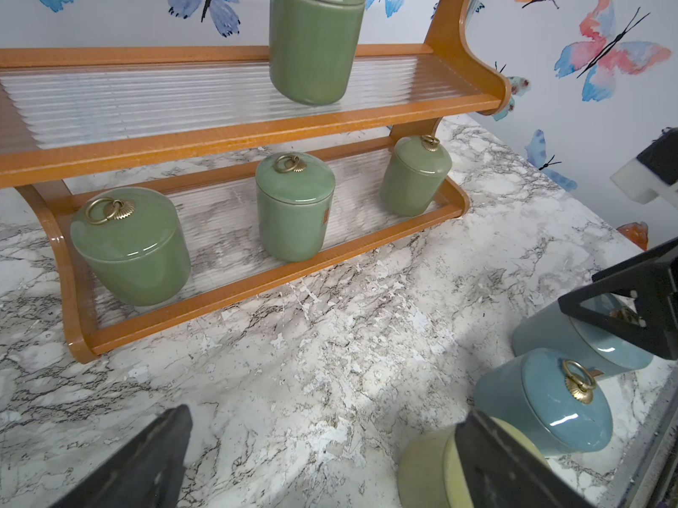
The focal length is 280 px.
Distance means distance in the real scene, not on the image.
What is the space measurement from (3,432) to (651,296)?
1.612 ft

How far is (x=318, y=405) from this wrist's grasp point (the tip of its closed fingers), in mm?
192

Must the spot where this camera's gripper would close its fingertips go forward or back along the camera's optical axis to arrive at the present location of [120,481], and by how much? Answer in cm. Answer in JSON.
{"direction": "back", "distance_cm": 3.5}

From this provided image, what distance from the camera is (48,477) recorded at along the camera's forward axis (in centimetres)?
19.4

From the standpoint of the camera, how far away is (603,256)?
49.7 cm

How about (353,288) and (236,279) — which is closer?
(236,279)

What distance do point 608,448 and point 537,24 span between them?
691 mm

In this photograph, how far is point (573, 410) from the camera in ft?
0.768

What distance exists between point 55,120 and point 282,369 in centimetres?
25.4

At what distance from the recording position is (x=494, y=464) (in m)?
0.077

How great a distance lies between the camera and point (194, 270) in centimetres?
30.7

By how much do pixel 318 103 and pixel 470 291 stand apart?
290mm

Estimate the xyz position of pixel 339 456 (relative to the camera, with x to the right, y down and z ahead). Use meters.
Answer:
(-0.001, 0.166, 0.247)

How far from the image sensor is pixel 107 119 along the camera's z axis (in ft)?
0.643

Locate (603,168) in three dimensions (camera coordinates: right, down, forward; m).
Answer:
(0.512, -0.156, 0.594)

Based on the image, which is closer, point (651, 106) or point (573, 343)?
point (573, 343)

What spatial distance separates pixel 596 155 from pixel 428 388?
1.944 ft

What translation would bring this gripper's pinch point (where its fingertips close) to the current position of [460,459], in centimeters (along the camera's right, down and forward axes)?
(4.5, 1.1, 0.1)

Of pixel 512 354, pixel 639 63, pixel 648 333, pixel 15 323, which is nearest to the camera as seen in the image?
pixel 648 333

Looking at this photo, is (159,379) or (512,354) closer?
(159,379)

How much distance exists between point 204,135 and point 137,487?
0.199 metres

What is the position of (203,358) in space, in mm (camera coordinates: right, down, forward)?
(-131, 95, 265)

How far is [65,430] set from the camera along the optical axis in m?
0.211

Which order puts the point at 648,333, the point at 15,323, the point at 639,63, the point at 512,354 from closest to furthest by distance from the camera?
the point at 648,333
the point at 15,323
the point at 512,354
the point at 639,63

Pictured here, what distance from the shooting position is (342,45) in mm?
232

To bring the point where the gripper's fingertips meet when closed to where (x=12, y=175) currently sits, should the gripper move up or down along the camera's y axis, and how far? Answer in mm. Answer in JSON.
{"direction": "up", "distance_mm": 93}

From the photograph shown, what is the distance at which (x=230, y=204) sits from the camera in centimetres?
37.3
